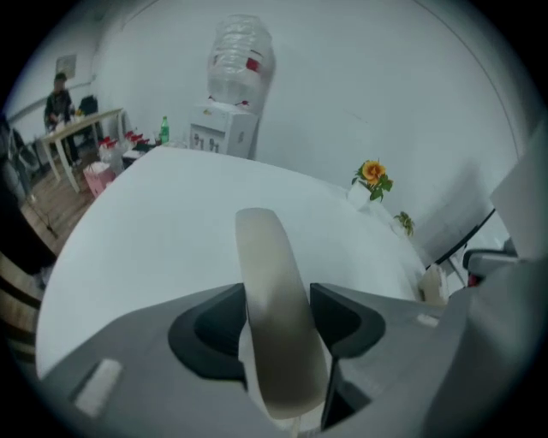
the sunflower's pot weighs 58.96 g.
Q1. Which object, the spot at [312, 174] or the cream plastic telephone handset at [267, 257], has more distance to the camera?
A1. The spot at [312, 174] sits farther back.

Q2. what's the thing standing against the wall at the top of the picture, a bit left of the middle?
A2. it's a water dispenser with a big clear bottle on top.

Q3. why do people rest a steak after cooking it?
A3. resting lets the juices settle so less runs out when you cut it.

Q4. Quick one: depth of the spot at [276, 306]?
A4. Its depth is about 8.4 cm.

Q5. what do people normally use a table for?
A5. putting things on, eating or working at

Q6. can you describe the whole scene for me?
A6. a gripper is holding a long, pale object over a white table in a room with plain white walls. there's a flower in a white pot on the right, and various items sit along the left side. in the far left background, a person is by a wooden table.

Q7. I want to know how far the spot at [241, 149] is from the camera.
A7. Somewhere near 71.0 cm.

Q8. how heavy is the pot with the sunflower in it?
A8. 58.96 g

